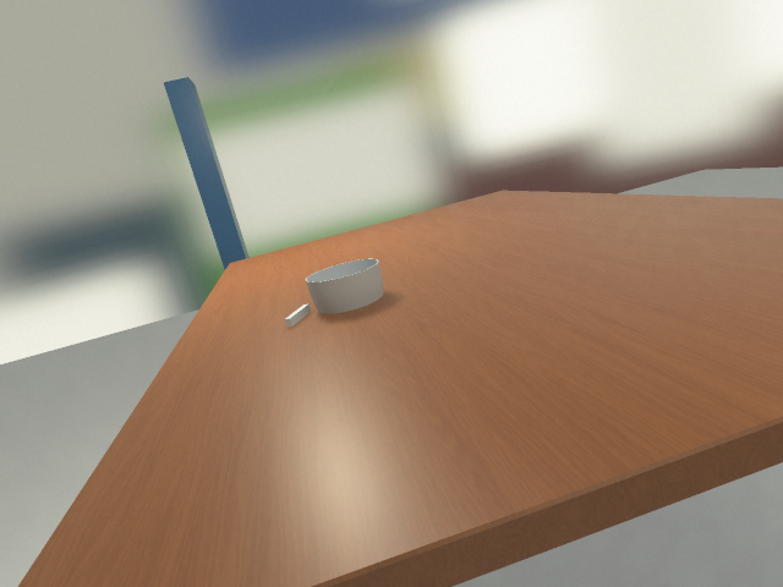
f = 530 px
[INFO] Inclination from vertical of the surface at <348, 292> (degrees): 5
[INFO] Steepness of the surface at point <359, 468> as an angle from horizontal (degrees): 0
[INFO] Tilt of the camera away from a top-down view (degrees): 76
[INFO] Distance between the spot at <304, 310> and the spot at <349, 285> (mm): 90
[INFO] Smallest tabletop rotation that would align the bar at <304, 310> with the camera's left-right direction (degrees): 73
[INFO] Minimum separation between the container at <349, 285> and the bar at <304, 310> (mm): 8
